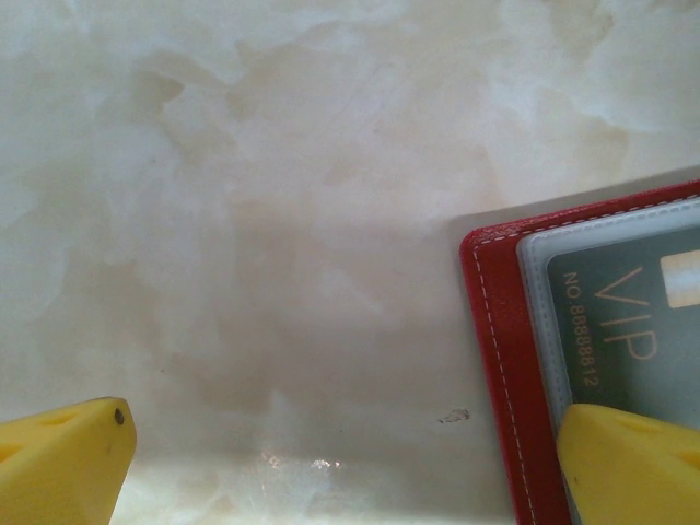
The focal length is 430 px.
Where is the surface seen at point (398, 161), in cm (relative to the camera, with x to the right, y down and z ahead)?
(1.3, -2.5, 10.3)

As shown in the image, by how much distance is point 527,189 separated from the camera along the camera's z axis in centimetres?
10.0

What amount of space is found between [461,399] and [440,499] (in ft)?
0.084

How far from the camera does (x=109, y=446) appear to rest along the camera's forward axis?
0.086m

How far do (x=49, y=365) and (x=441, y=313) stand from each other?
0.104m

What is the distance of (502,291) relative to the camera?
98 mm

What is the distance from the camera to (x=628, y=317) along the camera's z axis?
9.2cm

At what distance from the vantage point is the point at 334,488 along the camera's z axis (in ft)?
0.352

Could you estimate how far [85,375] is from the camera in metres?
0.113

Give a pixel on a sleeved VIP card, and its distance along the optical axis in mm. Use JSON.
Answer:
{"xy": [623, 317], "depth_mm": 92}

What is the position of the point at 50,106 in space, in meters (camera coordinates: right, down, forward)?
(-0.076, -0.042, 0.111)

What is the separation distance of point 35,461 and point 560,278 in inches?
4.05

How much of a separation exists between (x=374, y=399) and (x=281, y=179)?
0.059m

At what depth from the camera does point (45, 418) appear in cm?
8.0

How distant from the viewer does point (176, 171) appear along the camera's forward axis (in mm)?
109
